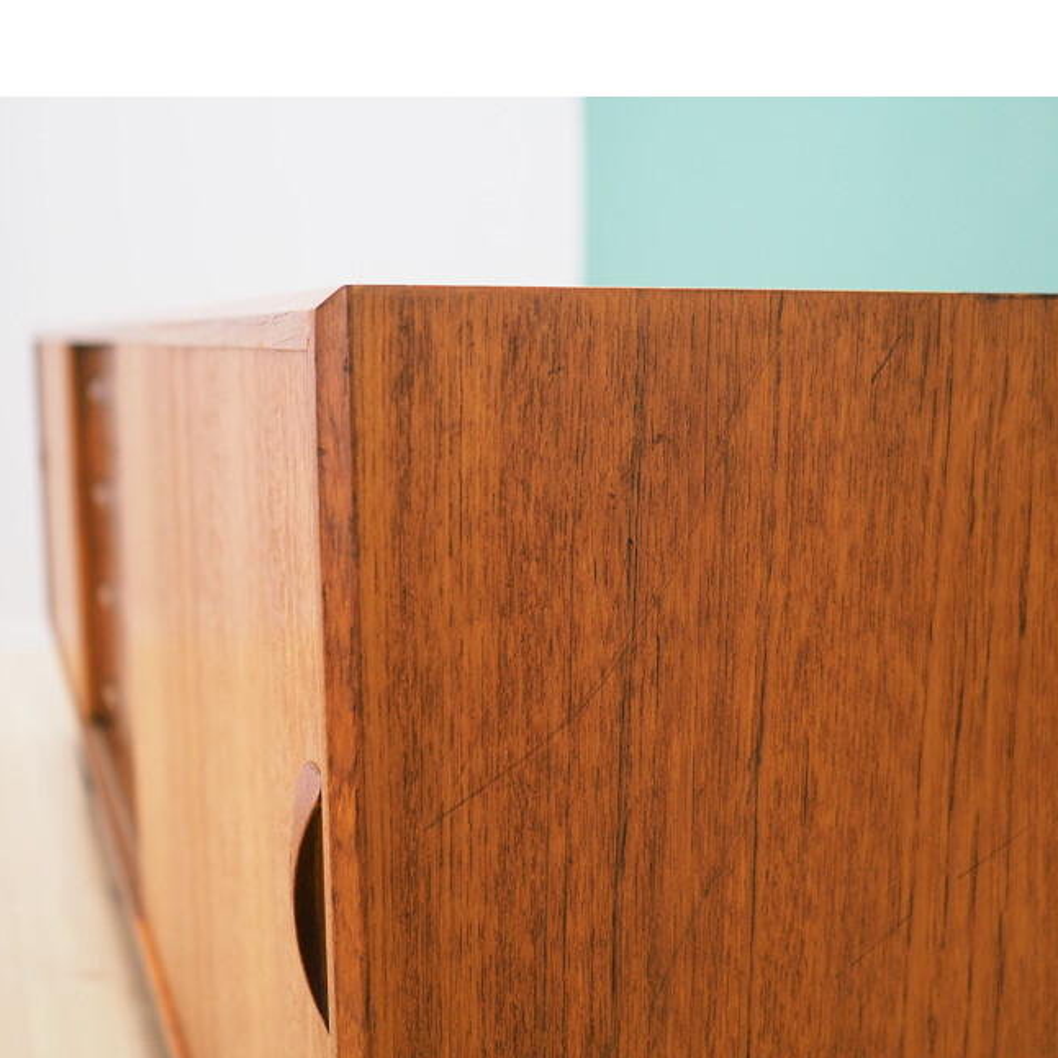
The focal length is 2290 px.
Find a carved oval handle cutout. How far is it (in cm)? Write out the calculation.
Pixel: (310, 883)
Endpoints: (307, 765), (326, 1027)
Apparent span = √((326 - 307)² + (1027 - 765)²) = 263 px
Real span ≈ 11.8 cm
Depth = focal length × real span / apparent span = 2290 × 11.8 / 263 = 102.7 cm
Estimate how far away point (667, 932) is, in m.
1.000
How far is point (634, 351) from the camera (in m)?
0.955
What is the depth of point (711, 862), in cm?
100.0
